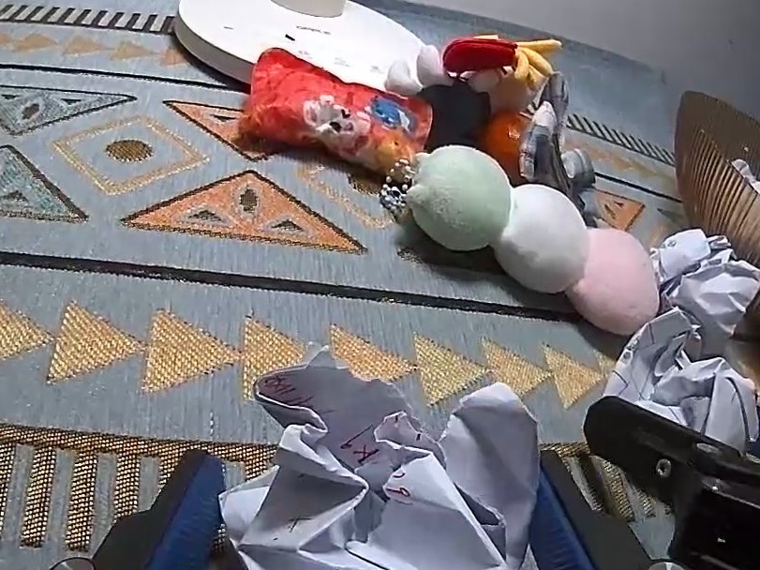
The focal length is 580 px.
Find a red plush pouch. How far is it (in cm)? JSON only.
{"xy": [301, 106], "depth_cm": 22.6}
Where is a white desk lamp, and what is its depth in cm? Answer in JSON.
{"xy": [301, 12], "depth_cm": 32.2}
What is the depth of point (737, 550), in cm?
9.8
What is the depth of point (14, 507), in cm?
10.9
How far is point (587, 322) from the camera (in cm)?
22.5
